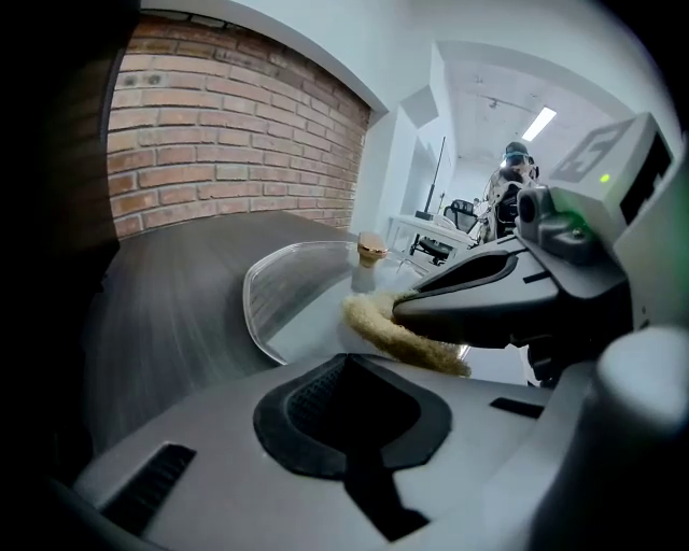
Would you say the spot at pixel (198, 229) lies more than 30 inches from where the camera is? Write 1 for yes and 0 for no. 0
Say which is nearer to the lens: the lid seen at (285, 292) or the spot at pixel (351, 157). the lid seen at (285, 292)
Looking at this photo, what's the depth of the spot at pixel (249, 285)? about 18.7 centimeters
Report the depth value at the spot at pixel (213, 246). about 27.0 centimeters
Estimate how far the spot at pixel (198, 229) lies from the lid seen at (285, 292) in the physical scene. about 37.5 centimeters
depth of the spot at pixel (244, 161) about 45.4 centimeters
